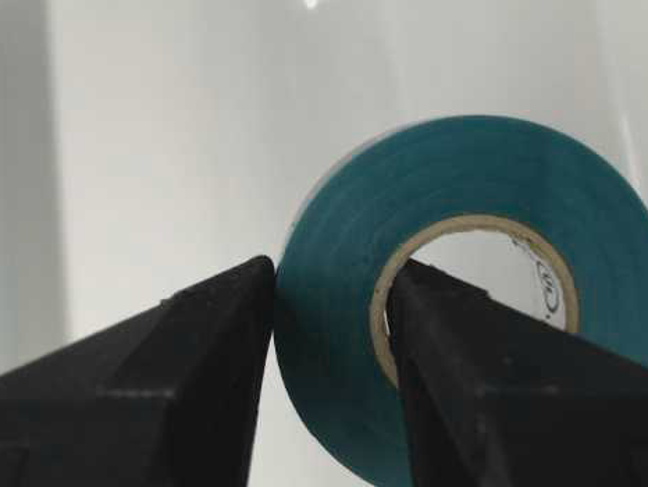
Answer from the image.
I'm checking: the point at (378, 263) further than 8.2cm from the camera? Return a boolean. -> true
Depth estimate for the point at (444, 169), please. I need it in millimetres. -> 156mm
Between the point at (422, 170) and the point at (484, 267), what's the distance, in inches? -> 3.1in
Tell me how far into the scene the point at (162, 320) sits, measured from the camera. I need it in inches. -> 4.6in
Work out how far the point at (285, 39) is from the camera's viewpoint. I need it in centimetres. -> 24.6cm
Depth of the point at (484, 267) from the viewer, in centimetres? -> 23.0cm
